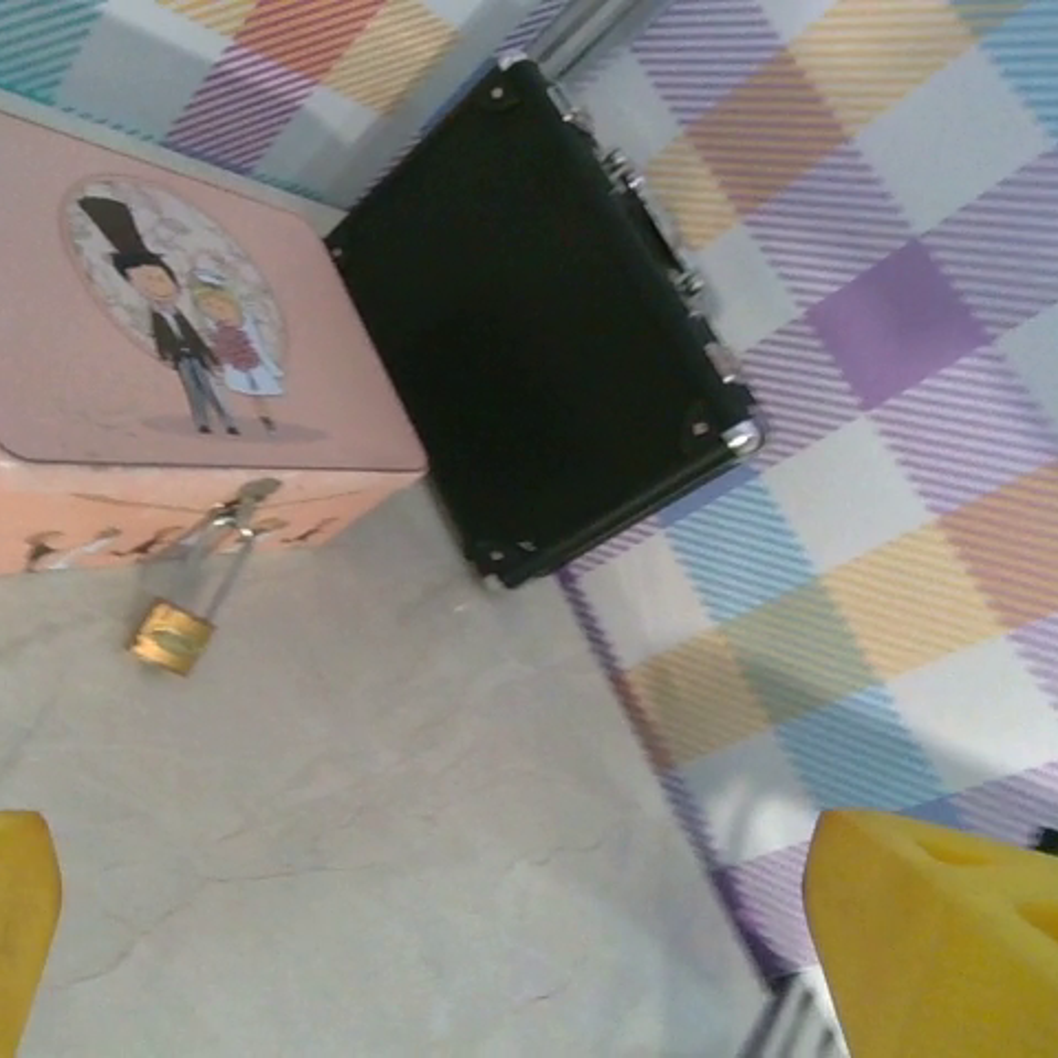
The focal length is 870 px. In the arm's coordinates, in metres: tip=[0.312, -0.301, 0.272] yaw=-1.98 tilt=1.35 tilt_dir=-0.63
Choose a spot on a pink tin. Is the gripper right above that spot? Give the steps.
Pink tin: at (65, 331)
Where the gripper would land: left of the picture
Gap right in the picture ≈ -0.042 m (as if seen from straight overhead; perspective puts the point's pixel right of the landing spot)
Gap up in the picture ≈ 0.245 m
Picture right, in the arm's axes = (cos(yaw), sin(yaw)) = (cos(-1.98), sin(-1.98)) = (-0.398, -0.917)
Picture up, in the arm's axes = (-sin(yaw), cos(yaw)) = (0.917, -0.398)
Move = gap right × picture right + gap up × picture up = -0.042 × (-0.398, -0.917) + 0.245 × (0.917, -0.398) = (0.241, -0.059) m
New position = tip + move = (0.312, -0.301) + (0.241, -0.059) = (0.553, -0.360) m
Distance to move = √(0.241² + (-0.059)²) = 0.248 m
Lined up (within 0.02 m)? 0.248 ≥ 0.02, so no
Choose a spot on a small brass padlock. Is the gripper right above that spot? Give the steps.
Small brass padlock: at (175, 635)
Where the gripper would land: left of the picture
Gap right in the picture ≈ 0.063 m
Gap up in the picture ≈ 0.197 m
Picture right, in the arm's axes = (cos(yaw), sin(yaw)) = (cos(-1.98), sin(-1.98)) = (-0.398, -0.917)
Picture up, in the arm's axes = (-sin(yaw), cos(yaw)) = (0.917, -0.398)
Move = gap right × picture right + gap up × picture up = 0.063 × (-0.398, -0.917) + 0.197 × (0.917, -0.398) = (0.156, -0.136) m
New position = tip + move = (0.312, -0.301) + (0.156, -0.136) = (0.468, -0.437) m
Distance to move = √(0.156² + (-0.136)²) = 0.207 m
Lined up (within 0.02 m)? 0.207 ≥ 0.02, so no
